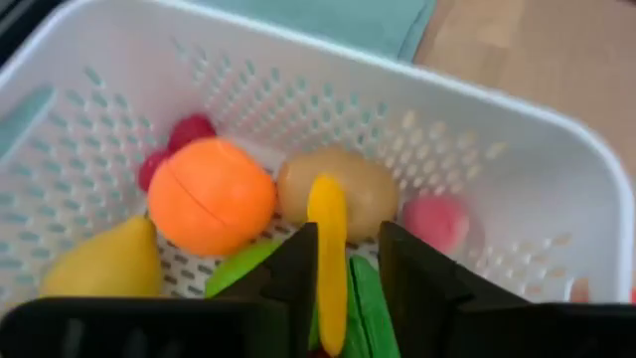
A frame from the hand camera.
Prompt: If the yellow pear were pushed a little toward the right edge of the frame, would it get farther from the centre?
[1] yes
[2] no
Response: 2

Prompt: Which piece, right or left, would the orange @ (x=213, y=192) land in if the picture were sliced top to bottom at a point between the orange @ (x=213, y=192) and the yellow pear?
[1] right
[2] left
Response: 1

Prompt: If you covered the left half of this photo with your hand, would most of the orange @ (x=213, y=192) still be visible?
[1] yes
[2] no
Response: 2

